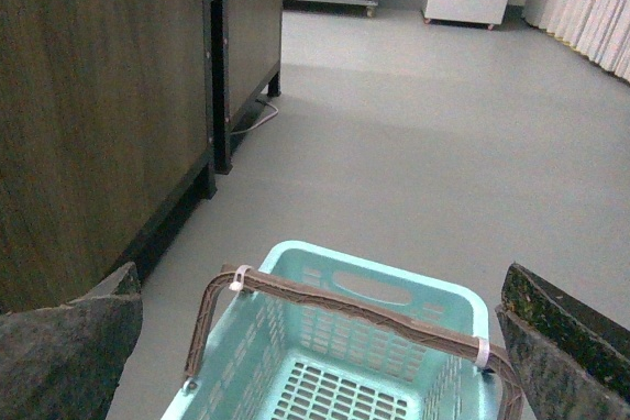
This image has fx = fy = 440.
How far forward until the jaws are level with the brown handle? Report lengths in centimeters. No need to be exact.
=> 16cm
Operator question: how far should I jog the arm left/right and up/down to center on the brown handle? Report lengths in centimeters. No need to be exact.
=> 11cm to the right; 21cm down
